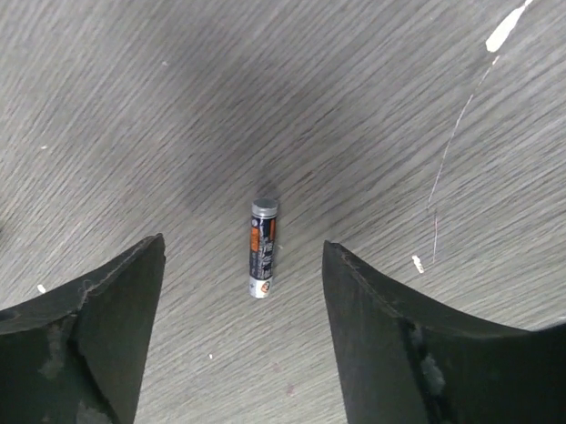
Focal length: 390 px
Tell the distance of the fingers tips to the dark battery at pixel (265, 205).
20 millimeters
